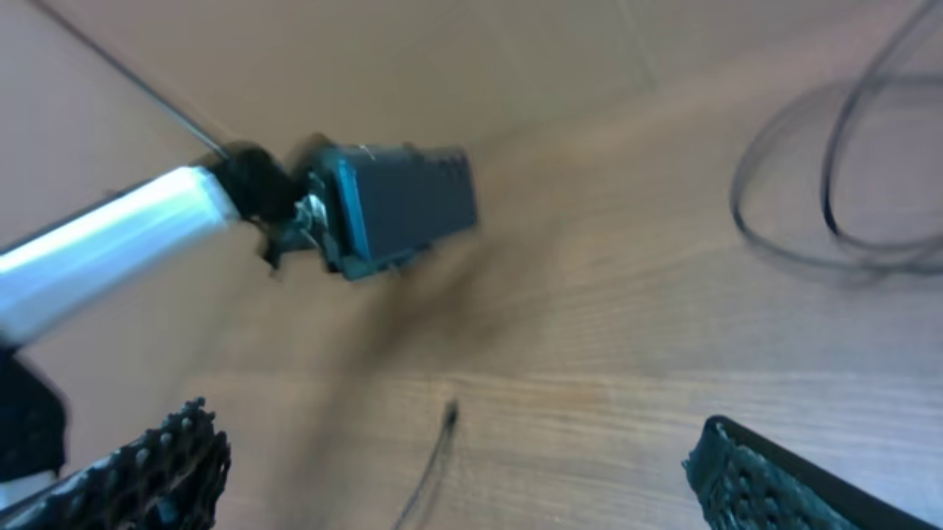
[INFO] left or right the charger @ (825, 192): Right
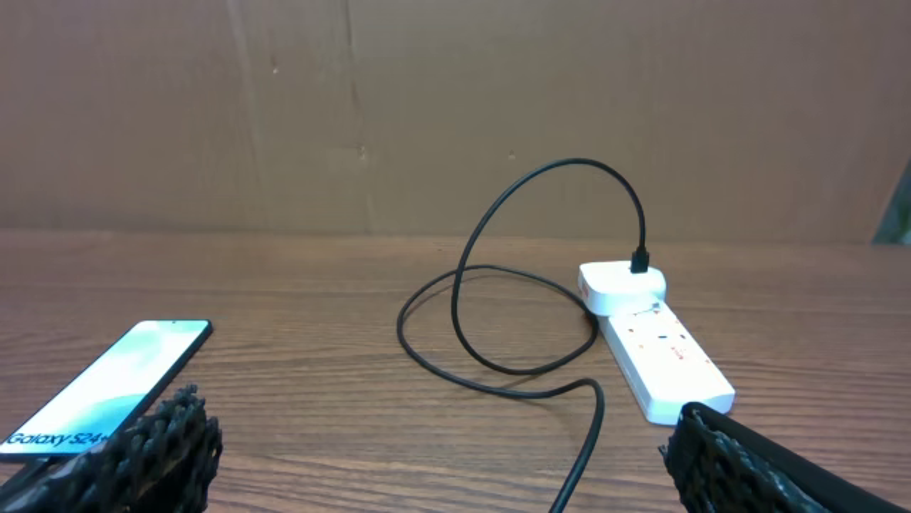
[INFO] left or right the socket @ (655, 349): Right
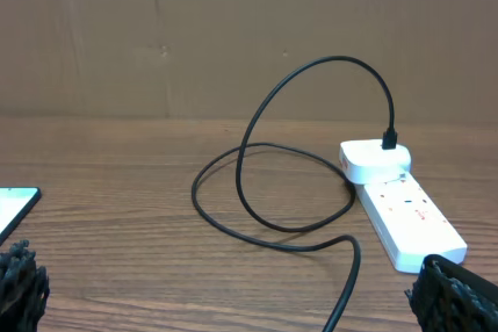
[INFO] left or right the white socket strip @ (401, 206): Right
